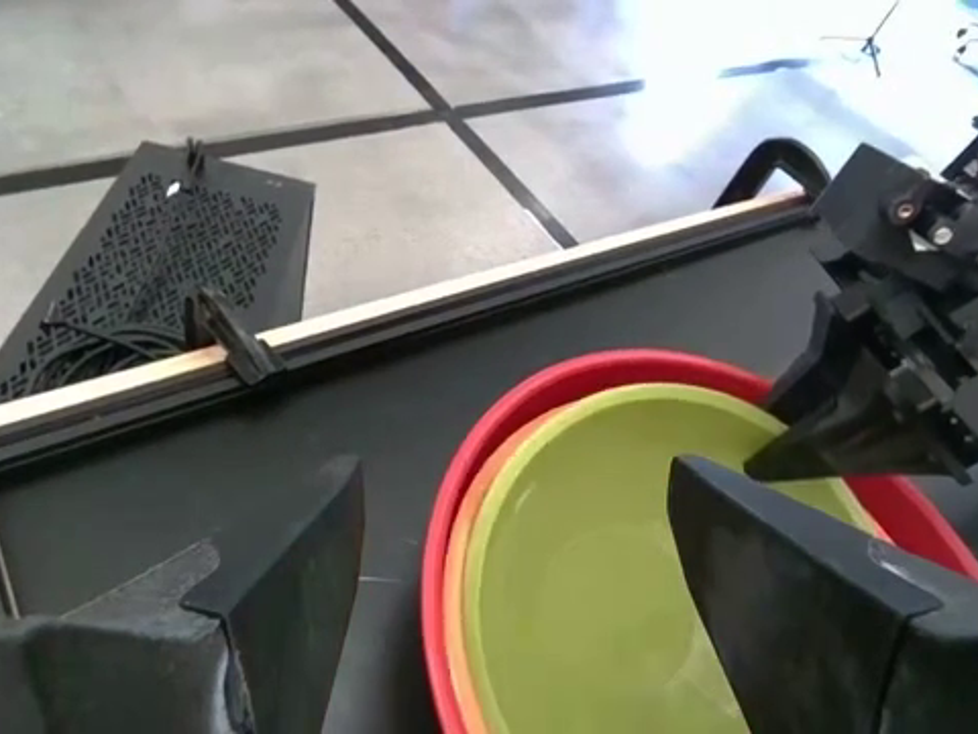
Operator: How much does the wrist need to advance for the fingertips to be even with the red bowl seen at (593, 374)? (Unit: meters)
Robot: 0.20 m
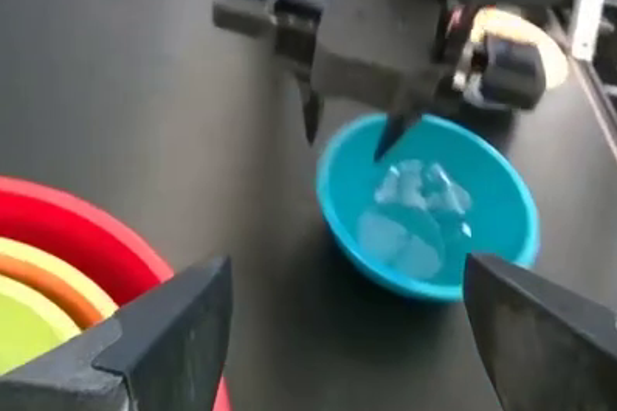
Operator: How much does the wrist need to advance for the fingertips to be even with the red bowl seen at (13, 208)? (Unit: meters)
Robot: 0.13 m
